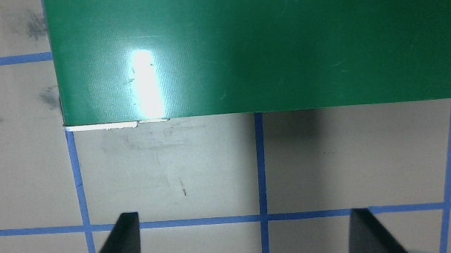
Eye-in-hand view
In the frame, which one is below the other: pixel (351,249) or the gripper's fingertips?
pixel (351,249)

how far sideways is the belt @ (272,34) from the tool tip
right by 4.5 cm

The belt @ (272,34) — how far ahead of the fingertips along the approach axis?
19.5 cm

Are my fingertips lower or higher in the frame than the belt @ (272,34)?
lower

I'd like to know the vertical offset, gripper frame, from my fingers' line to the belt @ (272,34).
up by 9.8 cm

